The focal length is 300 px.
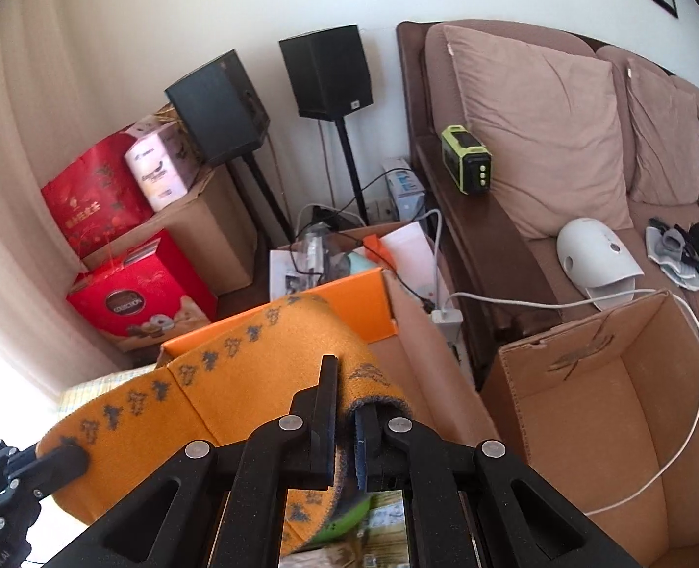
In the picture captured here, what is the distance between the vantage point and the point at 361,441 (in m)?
0.073

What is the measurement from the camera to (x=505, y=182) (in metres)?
0.556

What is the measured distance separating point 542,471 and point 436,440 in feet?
1.001

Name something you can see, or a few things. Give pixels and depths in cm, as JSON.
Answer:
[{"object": "brown sofa", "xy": [569, 122], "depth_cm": 49.9}]

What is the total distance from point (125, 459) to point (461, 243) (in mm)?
472

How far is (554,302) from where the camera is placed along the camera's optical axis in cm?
32.0

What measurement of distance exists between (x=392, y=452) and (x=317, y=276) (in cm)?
52.0

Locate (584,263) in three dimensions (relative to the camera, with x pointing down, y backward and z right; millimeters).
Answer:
(-41, -460, 462)

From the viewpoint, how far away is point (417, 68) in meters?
0.656

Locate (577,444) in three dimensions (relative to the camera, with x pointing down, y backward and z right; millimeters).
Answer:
(186, -239, 268)

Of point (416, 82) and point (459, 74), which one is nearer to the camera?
point (459, 74)

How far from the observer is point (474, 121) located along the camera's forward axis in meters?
0.555

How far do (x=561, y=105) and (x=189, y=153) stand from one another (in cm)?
89.7

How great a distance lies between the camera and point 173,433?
0.414 feet

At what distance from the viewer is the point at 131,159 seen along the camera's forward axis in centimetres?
46.3

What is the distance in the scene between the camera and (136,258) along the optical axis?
0.475 metres

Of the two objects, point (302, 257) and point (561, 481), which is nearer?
point (561, 481)

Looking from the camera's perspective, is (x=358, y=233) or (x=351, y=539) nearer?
(x=351, y=539)
